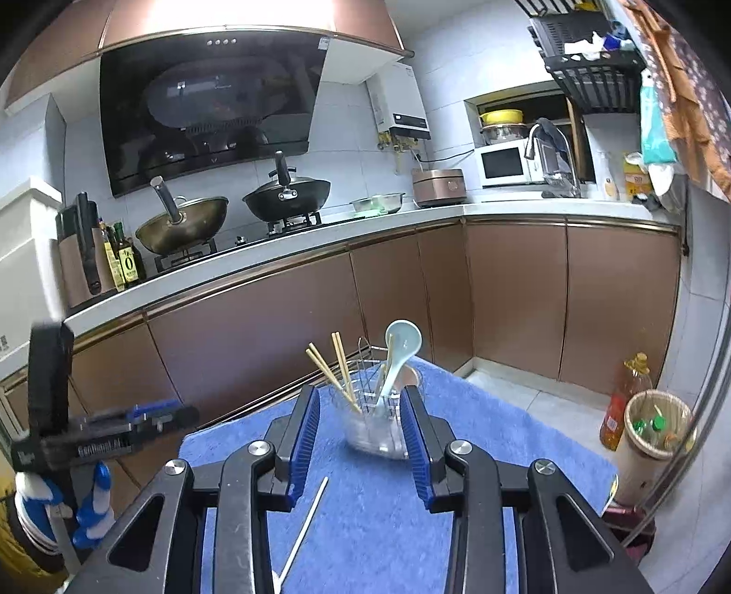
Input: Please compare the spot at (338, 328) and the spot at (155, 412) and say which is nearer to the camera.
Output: The spot at (155, 412)
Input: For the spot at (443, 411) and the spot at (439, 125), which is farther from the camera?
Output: The spot at (439, 125)
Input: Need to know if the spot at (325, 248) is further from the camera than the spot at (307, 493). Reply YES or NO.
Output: YES
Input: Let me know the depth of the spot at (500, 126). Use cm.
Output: 134.1 centimeters
